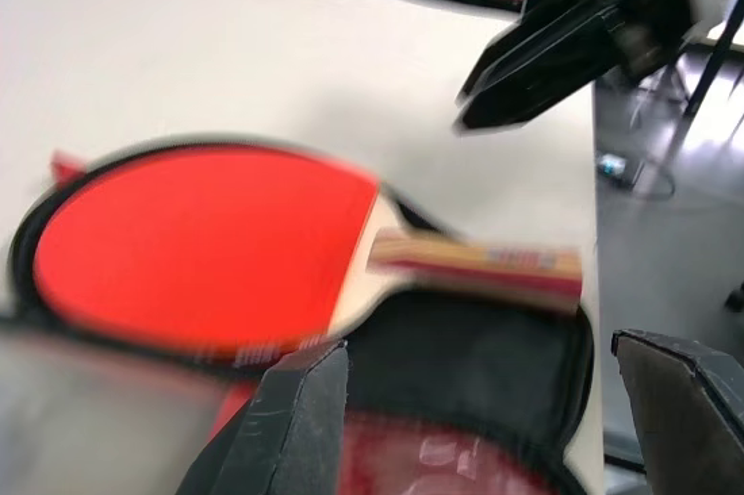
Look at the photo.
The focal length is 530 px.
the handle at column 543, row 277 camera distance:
23.8 cm
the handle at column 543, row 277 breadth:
2.4 cm
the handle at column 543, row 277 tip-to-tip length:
9.7 cm
